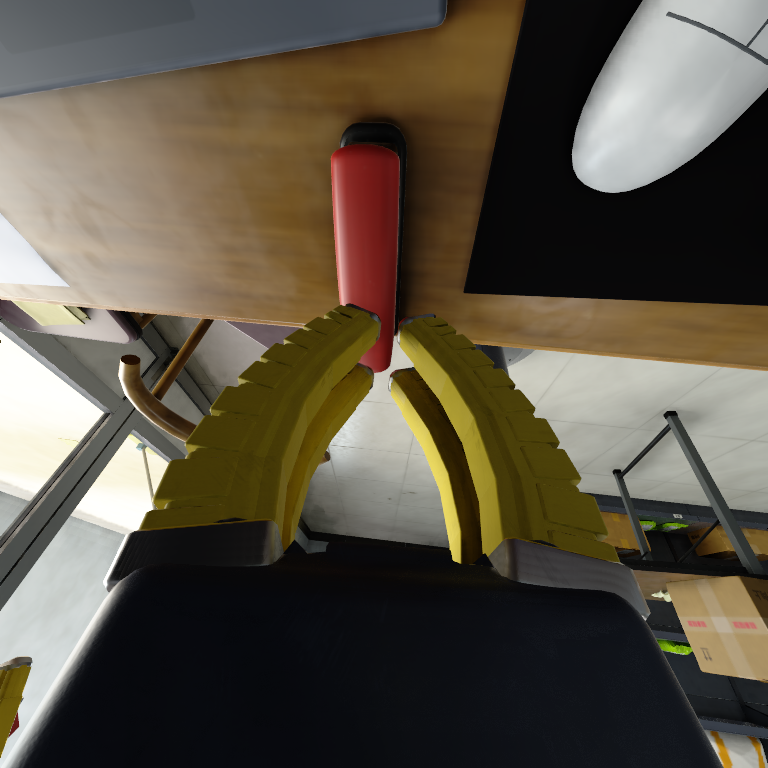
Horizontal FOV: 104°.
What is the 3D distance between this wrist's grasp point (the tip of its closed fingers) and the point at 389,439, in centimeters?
190.2

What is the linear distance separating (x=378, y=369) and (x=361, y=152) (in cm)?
13.2

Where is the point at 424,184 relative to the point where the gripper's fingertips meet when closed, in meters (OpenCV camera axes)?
(0.024, -0.106, 0.033)

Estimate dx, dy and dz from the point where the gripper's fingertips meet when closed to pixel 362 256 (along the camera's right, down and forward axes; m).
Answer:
(-0.012, -0.056, 0.018)

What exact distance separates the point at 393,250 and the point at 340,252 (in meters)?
0.030

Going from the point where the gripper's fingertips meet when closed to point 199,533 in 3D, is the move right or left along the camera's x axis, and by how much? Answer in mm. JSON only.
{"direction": "left", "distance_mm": 33}

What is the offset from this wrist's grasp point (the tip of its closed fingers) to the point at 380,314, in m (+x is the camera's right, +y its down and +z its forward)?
(-0.003, -0.029, 0.041)

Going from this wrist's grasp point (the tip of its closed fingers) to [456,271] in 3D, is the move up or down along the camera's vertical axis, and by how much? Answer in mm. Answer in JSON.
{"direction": "up", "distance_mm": 69}

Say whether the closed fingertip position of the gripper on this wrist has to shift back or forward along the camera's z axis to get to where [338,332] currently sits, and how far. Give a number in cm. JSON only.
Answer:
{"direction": "back", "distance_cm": 3.3}

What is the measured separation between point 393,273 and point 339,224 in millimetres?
39

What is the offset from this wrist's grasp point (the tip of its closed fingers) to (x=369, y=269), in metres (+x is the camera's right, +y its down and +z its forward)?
(-0.009, -0.050, 0.022)

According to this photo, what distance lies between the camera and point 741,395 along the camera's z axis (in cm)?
134.4

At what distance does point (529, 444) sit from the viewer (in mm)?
82

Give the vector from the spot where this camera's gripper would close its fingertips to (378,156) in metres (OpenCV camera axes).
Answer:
(-0.003, -0.091, -0.009)

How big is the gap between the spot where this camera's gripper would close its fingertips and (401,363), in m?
1.271

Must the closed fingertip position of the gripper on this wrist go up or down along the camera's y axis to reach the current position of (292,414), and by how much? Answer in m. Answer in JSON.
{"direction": "down", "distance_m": 0.023}

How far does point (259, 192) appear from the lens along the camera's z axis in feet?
0.630

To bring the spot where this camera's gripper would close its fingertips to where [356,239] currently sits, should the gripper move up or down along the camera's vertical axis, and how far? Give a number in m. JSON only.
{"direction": "up", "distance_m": 0.063}

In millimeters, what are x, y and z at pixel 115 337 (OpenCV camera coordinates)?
(-755, -131, 830)

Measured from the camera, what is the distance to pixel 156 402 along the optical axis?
0.582 m
